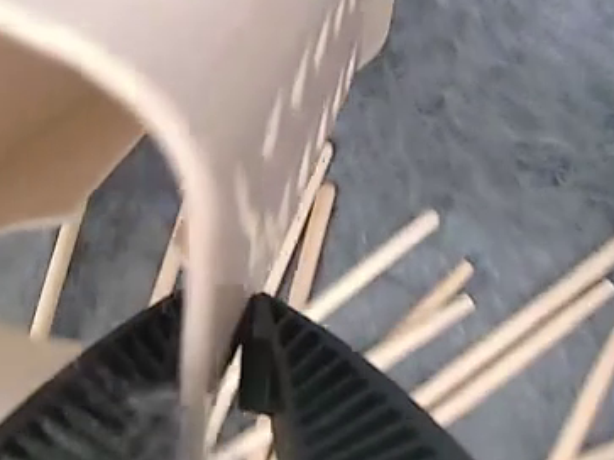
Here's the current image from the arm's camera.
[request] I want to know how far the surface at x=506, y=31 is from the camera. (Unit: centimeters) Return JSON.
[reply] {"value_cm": 24.7}
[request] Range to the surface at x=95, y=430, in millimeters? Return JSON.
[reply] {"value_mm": 95}
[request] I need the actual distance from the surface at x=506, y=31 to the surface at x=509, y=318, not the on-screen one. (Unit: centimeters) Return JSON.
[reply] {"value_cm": 9.2}
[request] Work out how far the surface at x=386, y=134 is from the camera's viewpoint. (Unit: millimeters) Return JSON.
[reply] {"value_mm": 248}
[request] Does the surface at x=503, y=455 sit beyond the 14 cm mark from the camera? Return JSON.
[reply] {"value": true}
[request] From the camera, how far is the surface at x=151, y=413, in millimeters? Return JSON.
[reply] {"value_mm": 100}
